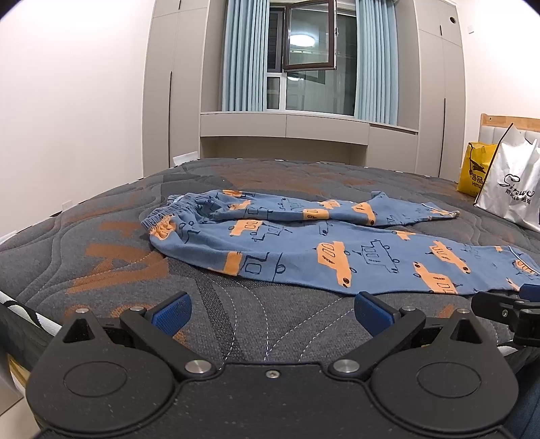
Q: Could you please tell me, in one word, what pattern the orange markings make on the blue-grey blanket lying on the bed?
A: Patches
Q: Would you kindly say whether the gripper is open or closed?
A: The gripper is open, with its two black fingers spread apart.
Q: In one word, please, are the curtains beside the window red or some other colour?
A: Blue
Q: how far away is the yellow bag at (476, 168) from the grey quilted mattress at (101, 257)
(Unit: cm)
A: 121.4cm
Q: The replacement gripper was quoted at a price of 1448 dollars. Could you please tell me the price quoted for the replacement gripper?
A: The replacement gripper was quoted at 1448 dollars.
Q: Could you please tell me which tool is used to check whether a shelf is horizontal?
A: A spirit level
